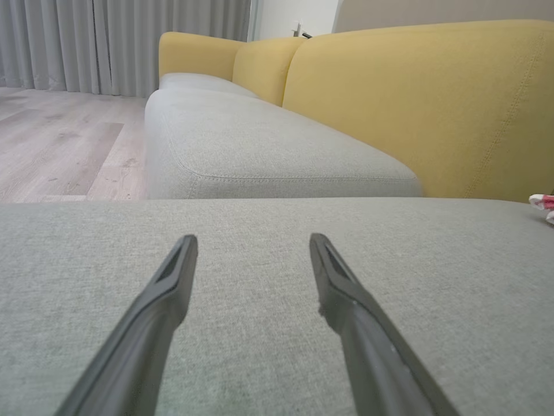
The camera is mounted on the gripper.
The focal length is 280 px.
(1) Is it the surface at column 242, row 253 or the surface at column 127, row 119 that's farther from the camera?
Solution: surface at column 127, row 119
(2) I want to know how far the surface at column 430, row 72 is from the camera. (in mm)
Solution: 706
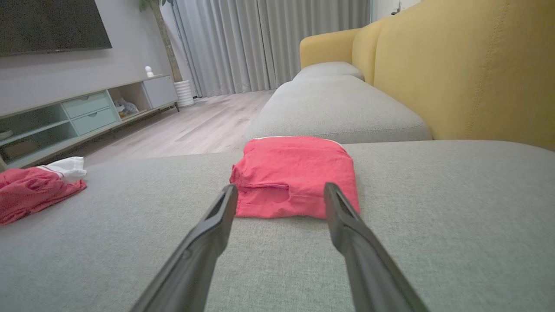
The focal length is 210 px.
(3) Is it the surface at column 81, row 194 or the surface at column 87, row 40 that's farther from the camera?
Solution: surface at column 87, row 40
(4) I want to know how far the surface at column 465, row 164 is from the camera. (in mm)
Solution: 303
